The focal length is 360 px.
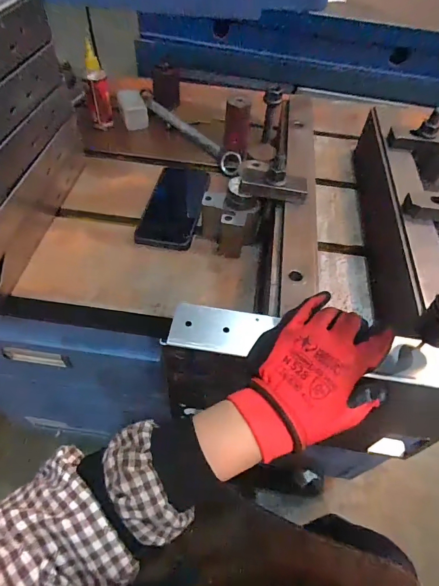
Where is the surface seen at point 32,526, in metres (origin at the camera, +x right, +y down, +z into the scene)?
(-0.121, 0.151, 0.234)

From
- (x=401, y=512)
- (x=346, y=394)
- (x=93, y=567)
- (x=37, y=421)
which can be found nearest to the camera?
(x=93, y=567)

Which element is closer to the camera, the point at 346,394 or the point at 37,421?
the point at 346,394

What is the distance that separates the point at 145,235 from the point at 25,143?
0.576ft

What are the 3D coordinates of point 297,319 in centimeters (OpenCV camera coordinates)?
(6.7, 2.3, 31.2)

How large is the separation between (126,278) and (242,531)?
38.8cm

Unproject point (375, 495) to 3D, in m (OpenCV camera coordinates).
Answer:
(0.445, 0.577, 1.033)

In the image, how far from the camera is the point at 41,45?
0.422 m

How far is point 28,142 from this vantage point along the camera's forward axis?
0.433 m

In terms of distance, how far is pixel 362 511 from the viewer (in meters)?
1.024

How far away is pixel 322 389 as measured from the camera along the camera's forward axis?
26.7 centimetres

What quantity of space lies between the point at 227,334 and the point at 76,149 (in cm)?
40.9

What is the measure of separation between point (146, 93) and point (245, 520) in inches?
30.42

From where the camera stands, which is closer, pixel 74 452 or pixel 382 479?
pixel 74 452

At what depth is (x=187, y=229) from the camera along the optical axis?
1.669ft

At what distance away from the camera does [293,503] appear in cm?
102.8

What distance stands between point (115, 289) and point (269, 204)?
8.95 inches

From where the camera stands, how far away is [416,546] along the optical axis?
3.193 feet

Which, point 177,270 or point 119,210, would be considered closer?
point 177,270

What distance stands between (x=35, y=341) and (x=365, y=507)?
1000 mm

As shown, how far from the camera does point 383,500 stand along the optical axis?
1.027m

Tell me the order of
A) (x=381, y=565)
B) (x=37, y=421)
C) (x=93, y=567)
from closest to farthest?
1. (x=93, y=567)
2. (x=381, y=565)
3. (x=37, y=421)

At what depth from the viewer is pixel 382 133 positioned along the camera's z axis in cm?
54.8
